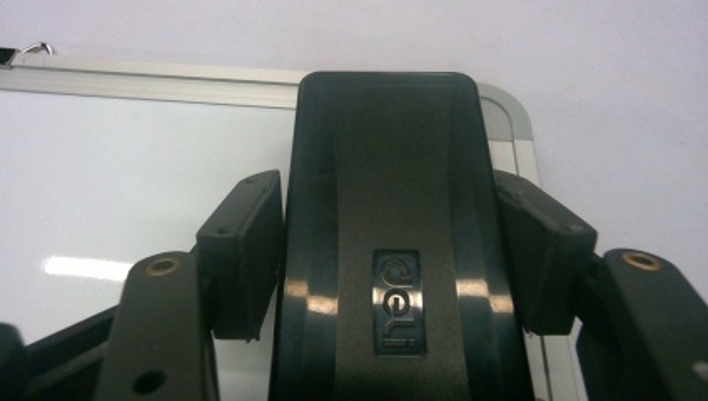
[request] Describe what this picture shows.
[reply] A black gripper holds a dark, rounded-edged block marked "deli", which looks like a board eraser, in front of a whiteboard with a pale metal frame.
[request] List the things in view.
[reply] Gripper jaws, dark deli-branded eraser, framed whiteboard, metal hook, pale background surface
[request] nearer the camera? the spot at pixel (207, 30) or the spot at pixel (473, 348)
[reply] The spot at pixel (473, 348).
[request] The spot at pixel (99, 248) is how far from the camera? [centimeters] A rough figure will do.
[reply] ~11 cm.
